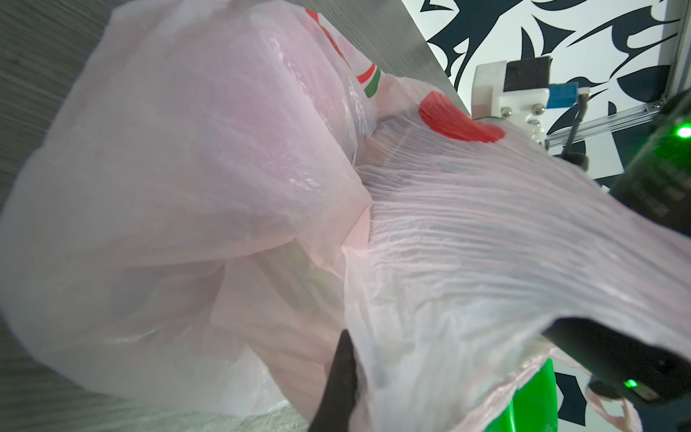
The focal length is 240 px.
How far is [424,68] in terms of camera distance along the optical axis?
0.482m

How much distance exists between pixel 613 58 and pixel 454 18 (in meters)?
0.403

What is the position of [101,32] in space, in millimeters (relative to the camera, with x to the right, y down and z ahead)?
(-134, -86, 128)

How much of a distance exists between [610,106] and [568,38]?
0.991 feet

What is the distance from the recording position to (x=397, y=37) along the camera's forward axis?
414 millimetres

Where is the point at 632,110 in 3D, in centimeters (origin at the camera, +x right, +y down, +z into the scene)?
(78.7, -25.4, 67.9)

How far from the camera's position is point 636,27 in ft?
1.651

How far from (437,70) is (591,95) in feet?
1.556

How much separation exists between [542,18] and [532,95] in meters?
0.541

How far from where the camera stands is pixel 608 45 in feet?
1.775

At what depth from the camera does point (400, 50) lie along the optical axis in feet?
1.359

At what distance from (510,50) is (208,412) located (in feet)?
2.521

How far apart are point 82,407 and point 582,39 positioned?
2.856 feet

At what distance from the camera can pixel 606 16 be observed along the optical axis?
49.1cm

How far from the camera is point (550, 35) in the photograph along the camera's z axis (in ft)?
1.748

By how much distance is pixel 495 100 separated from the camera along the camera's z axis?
0.543 feet

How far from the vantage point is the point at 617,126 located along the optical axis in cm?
70.0

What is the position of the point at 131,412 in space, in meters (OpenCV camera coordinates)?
(-0.105, 0.091, 0.114)
